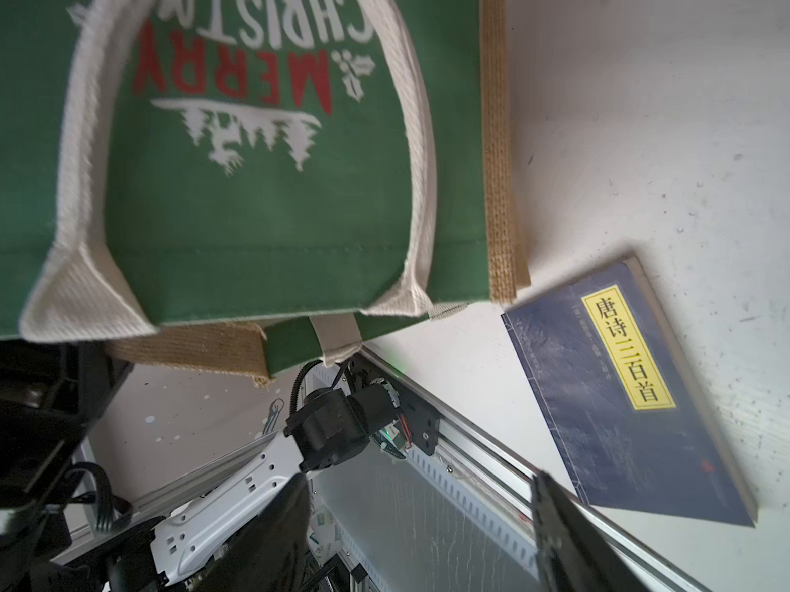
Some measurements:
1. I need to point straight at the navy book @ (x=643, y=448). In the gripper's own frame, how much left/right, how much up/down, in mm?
177 to the right, 134 down
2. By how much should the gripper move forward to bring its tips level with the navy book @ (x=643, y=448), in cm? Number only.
13.1
